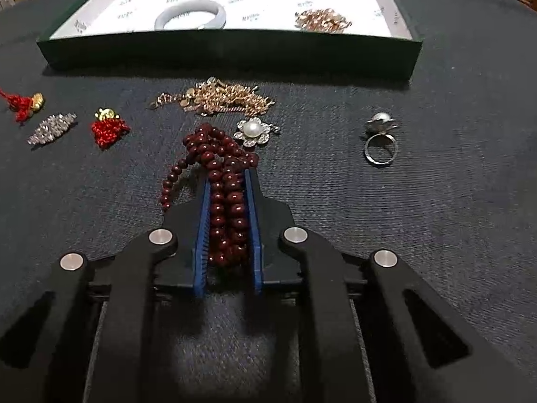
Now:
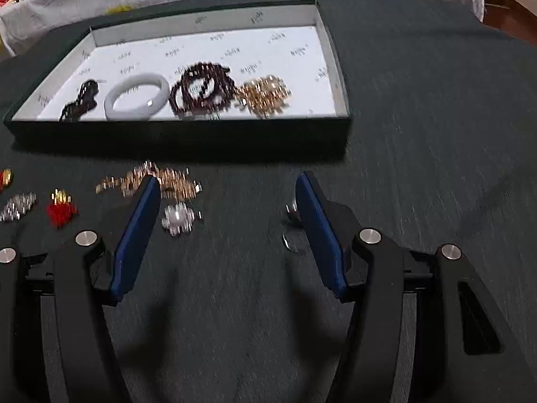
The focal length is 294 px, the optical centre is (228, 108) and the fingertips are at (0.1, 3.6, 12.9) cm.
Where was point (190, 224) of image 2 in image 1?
[265, 135]
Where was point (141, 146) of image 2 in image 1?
[199, 65]
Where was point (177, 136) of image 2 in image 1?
[244, 51]
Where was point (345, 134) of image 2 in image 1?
[414, 59]
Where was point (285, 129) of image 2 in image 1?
[355, 48]
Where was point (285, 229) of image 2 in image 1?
[364, 144]
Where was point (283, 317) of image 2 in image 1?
[374, 232]
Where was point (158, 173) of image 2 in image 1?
[224, 88]
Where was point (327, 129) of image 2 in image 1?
[395, 53]
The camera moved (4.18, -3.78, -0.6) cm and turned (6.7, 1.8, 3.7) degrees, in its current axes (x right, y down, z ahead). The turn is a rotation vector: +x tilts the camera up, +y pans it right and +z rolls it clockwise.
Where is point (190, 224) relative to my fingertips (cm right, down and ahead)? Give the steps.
Same point in image 1: (265, 135)
Lens distortion: small
Without the rotation = (265, 135) rotated by (-6.7, -1.8, -3.7) degrees = (259, 168)
Disparity in x = 259 - 190 = 69 px
Pixels from centre = 259 - 228 = 31 px
Depth = (focal length · move right - pixels from centre · move ahead) / disparity = (294 · 4.18 - 31 · (-0.6)) / 69 = (1228.92 - (-18.6)) / 69 = 1247.52 / 69 = 18.1 cm
Right of the camera ≈ -2.5 cm
Down from the camera ≈ 7.6 cm
From the fingertips = (right, down, depth) - fingertips = (-2.5, 7.6, 18.1) - (0.1, 3.6, 12.9) = (-2.6, 4.0, 5.2) cm
If I closed now, would that point be between the fingertips? no
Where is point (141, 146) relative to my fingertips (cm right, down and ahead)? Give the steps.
Same point in image 1: (199, 65)
Lens distortion: too large to triangulate
Depth ≈ 22.3 cm
Right of the camera ≈ -6.9 cm
Down from the camera ≈ 3.1 cm
From the fingertips = (right, down, depth) - fingertips = (-6.9, 3.1, 22.3) - (0.1, 3.6, 12.9) = (-7.0, -0.5, 9.4) cm
If I closed now, would that point be between the fingertips? no
